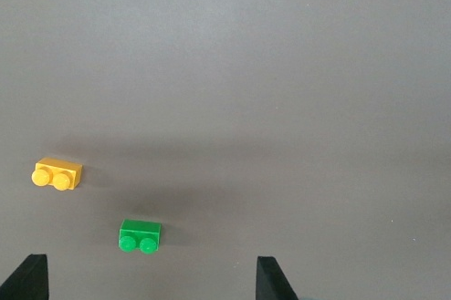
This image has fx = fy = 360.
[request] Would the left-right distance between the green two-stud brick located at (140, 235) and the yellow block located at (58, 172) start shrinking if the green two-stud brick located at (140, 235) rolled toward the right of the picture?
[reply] No.
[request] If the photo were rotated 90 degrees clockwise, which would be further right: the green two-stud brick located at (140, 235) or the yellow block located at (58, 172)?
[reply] The yellow block.
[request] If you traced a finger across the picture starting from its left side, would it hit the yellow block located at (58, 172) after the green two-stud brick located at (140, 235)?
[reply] No.
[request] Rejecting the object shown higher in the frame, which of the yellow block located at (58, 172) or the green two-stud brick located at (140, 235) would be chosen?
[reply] The green two-stud brick.
